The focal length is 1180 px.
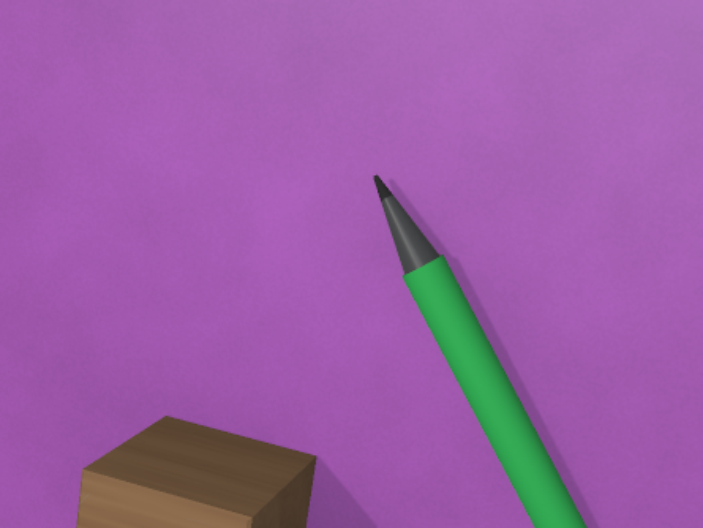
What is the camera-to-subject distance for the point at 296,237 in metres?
0.257

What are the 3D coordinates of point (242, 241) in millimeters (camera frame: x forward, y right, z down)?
(261, -24, -5)

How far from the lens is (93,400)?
280 millimetres

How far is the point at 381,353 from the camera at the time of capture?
0.255 meters

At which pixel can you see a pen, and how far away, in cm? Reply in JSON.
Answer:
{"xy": [509, 430], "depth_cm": 23.9}

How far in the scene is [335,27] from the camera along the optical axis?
0.245 metres

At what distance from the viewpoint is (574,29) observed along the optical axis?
0.230m

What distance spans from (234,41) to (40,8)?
0.154 ft

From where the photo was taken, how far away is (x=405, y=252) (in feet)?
0.789

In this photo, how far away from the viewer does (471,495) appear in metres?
0.254

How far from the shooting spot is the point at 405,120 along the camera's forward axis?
0.801 feet

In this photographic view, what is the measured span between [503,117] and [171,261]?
0.270ft

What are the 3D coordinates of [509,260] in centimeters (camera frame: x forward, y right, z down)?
(24.2, 3.3, -0.1)
